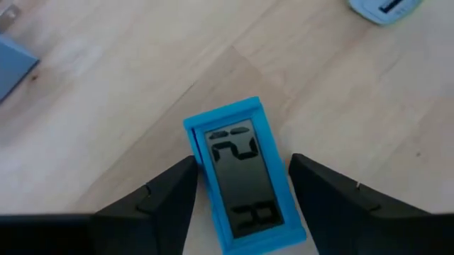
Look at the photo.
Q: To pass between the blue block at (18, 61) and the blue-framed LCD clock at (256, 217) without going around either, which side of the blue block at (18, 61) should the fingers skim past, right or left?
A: right
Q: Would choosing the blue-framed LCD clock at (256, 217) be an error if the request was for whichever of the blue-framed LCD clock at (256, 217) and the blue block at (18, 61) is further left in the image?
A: yes
